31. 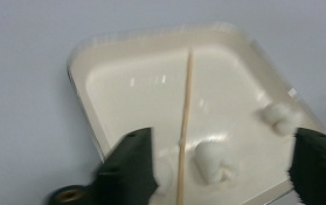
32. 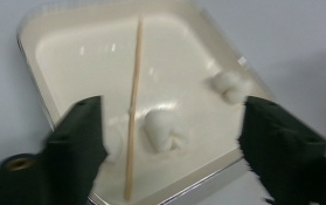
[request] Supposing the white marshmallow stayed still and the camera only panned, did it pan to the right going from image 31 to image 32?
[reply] Yes
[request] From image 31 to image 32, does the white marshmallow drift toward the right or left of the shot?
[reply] Left
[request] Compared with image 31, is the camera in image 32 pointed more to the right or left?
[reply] Right
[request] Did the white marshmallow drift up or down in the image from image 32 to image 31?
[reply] Down
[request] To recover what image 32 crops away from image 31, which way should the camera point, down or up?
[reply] Up
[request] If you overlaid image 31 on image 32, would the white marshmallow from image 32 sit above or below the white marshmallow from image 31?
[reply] Above
